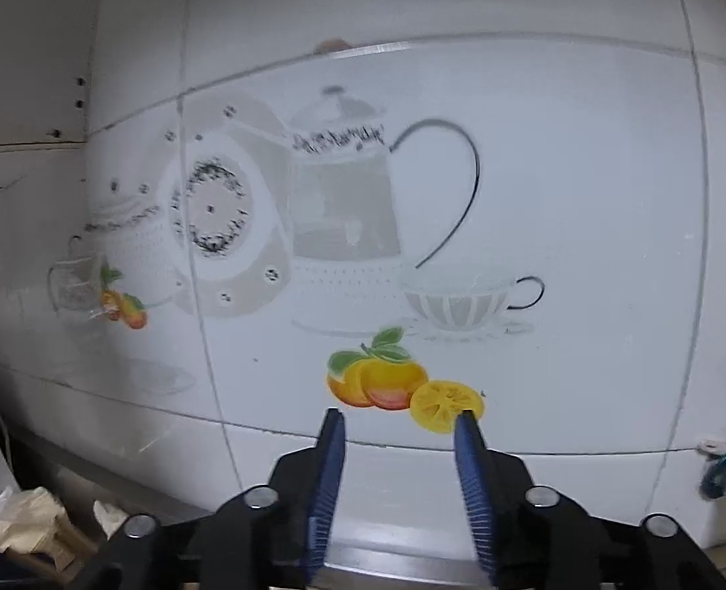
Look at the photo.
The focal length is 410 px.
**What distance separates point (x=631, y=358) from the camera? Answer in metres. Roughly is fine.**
0.20 metres from the camera.

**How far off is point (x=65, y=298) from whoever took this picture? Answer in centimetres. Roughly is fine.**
It's roughly 34 centimetres from the lens.

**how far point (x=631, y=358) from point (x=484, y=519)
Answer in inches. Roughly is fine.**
I'd say 7 inches.

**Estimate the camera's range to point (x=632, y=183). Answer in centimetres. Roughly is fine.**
I'd estimate 18 centimetres.

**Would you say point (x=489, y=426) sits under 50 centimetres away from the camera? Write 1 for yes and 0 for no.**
1

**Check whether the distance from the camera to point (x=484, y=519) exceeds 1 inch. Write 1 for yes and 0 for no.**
1

